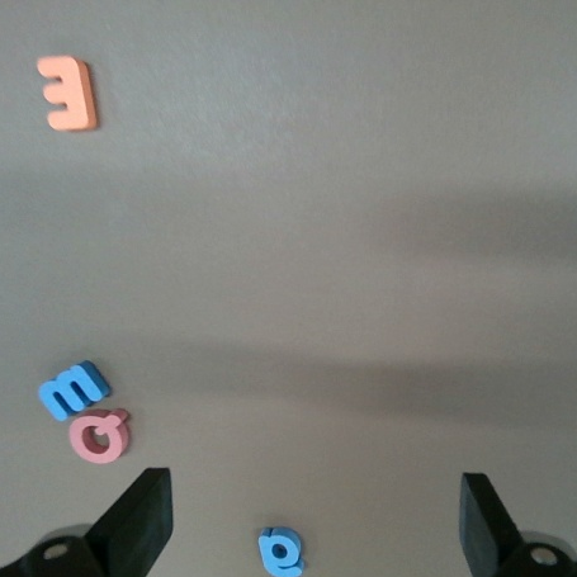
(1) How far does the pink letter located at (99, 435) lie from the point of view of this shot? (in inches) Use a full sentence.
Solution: From the viewpoint of this photo, the pink letter located at (99, 435) is 11.2 inches away.
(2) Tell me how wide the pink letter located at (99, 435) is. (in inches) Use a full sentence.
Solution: The physical width of the pink letter located at (99, 435) comes out to 1.4 inches.
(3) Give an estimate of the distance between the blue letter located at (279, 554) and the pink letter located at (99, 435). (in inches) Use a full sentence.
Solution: The real-world distance between the blue letter located at (279, 554) and the pink letter located at (99, 435) is approximately 5.1 inches.
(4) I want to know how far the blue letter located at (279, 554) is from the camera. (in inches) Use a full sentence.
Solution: The blue letter located at (279, 554) lies at roughly 11.9 inches from the camera.
